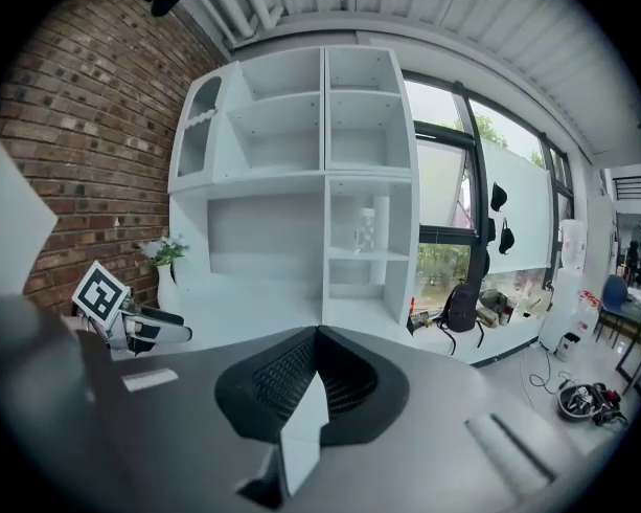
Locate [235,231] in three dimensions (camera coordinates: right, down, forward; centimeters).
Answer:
(-48.0, -13.7, 82.3)

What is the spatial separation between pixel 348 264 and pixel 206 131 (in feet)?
2.916

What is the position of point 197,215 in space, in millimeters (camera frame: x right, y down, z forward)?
(-648, -212, 684)

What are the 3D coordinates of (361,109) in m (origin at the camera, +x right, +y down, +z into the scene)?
(0.162, -0.570, 0.465)

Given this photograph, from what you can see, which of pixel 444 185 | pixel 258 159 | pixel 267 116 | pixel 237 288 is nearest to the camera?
pixel 267 116

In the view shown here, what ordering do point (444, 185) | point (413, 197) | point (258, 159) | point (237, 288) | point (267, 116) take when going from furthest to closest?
point (444, 185)
point (237, 288)
point (258, 159)
point (267, 116)
point (413, 197)

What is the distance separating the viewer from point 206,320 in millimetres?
487

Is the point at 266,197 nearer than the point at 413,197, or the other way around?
the point at 413,197

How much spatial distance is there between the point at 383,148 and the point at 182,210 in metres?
0.997

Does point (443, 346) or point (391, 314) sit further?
point (443, 346)

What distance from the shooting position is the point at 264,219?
79.7 centimetres

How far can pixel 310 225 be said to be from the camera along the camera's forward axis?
0.784 m

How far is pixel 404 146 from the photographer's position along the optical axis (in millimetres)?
431

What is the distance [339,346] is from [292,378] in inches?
1.38

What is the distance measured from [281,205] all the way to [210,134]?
1.500ft

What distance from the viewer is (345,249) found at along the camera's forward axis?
568mm

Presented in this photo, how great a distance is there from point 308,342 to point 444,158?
5.298ft

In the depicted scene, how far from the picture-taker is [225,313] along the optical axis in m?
0.555

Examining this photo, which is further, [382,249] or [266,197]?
[266,197]

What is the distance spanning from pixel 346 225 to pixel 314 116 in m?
0.515

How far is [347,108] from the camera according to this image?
46.6 centimetres

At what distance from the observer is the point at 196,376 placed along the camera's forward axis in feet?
0.146

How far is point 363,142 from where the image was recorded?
0.624 meters
